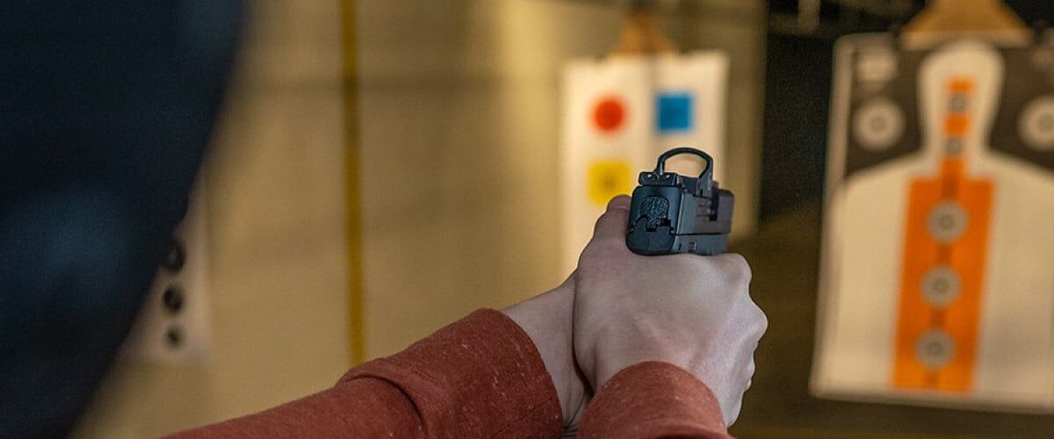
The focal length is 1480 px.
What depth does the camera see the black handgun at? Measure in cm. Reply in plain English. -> About 81.5 cm from the camera.
